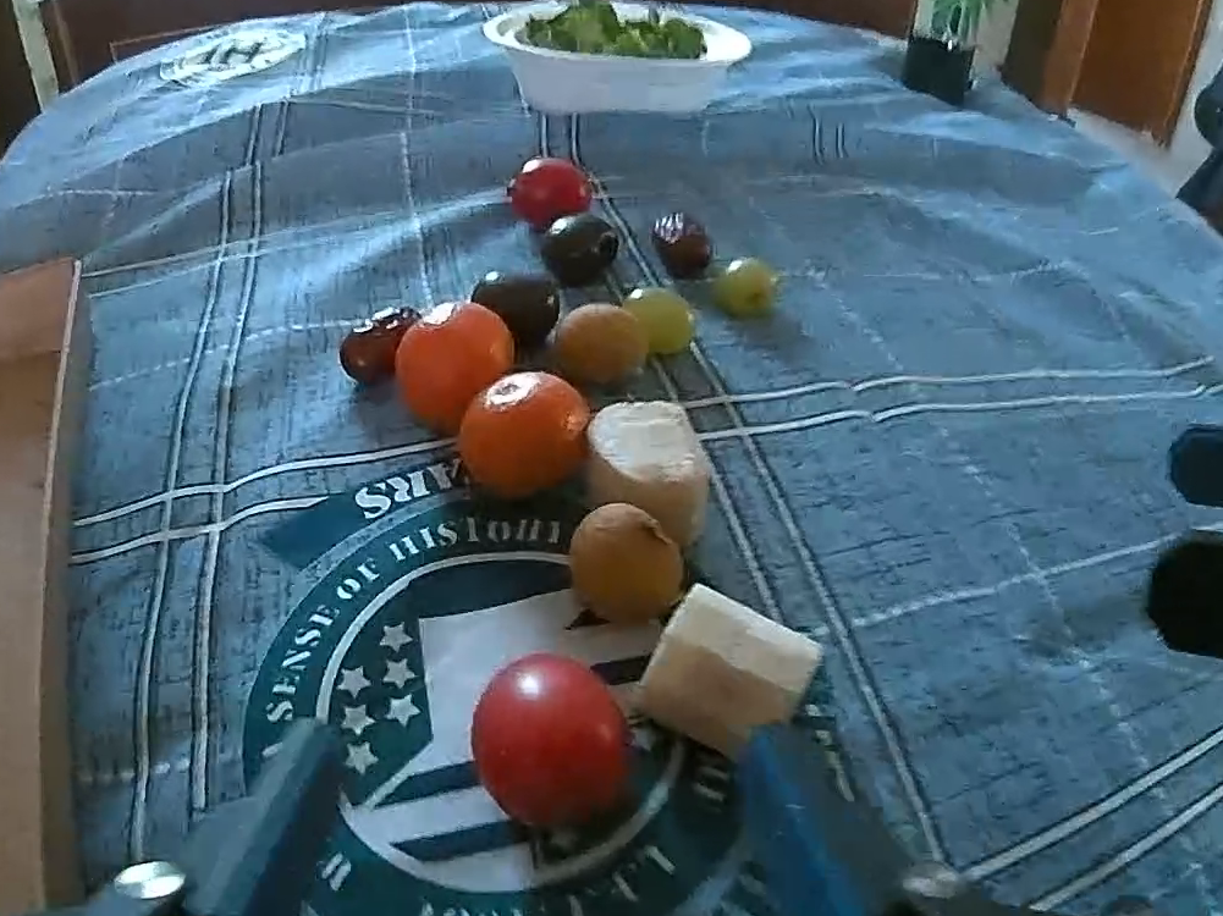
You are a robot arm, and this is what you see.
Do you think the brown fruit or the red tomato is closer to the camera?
the red tomato

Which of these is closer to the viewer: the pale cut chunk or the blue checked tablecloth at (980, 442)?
the pale cut chunk

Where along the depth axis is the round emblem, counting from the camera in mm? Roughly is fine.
168 millimeters

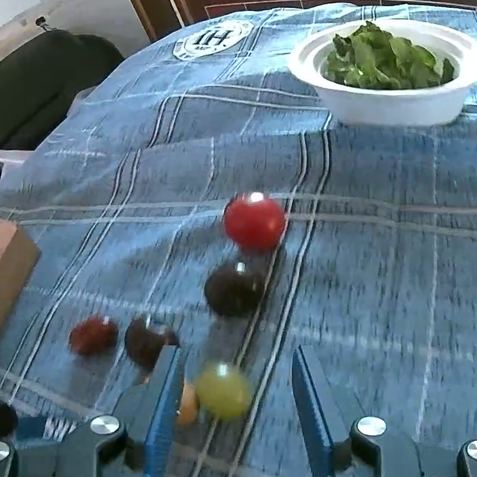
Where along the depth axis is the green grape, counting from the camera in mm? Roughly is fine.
149 millimeters

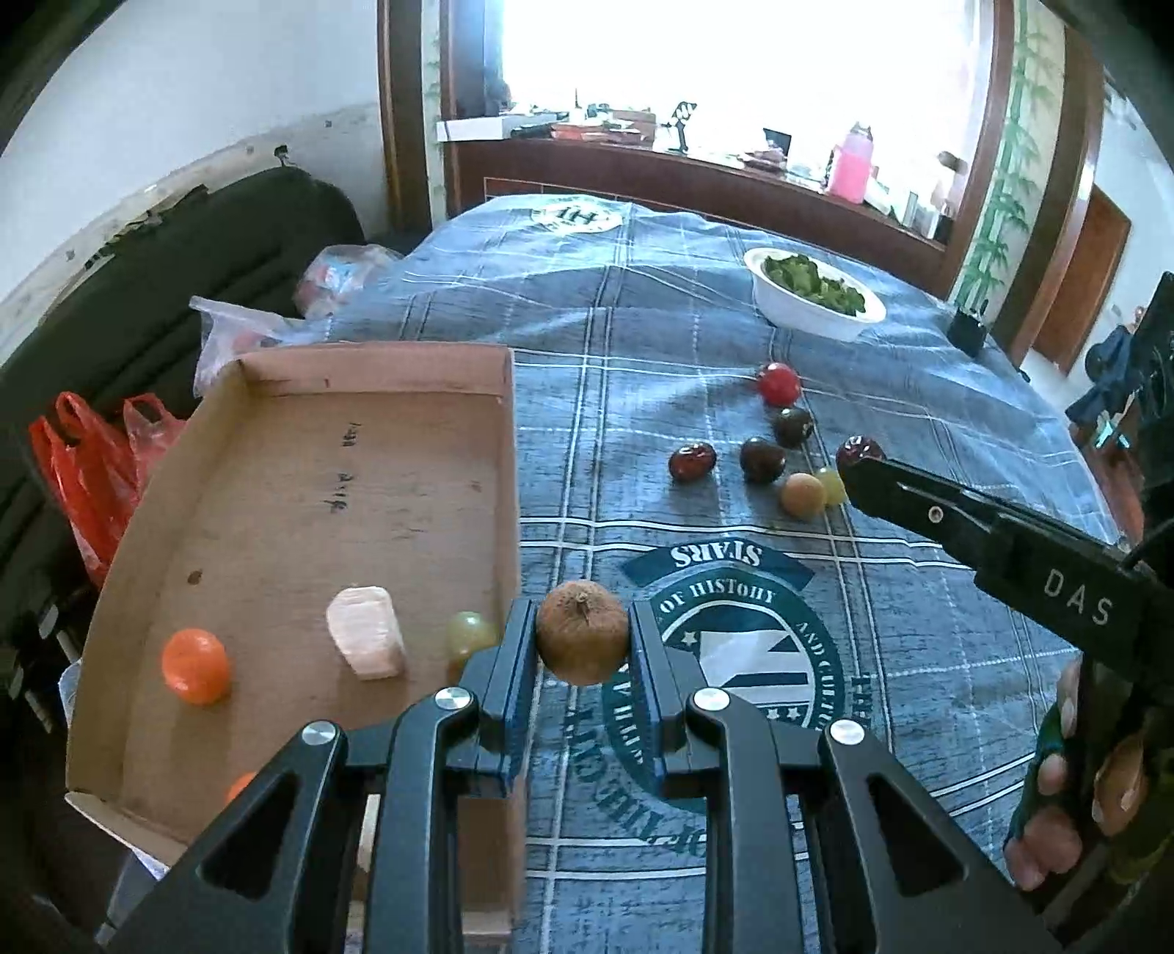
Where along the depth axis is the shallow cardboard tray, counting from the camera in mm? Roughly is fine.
231 millimeters

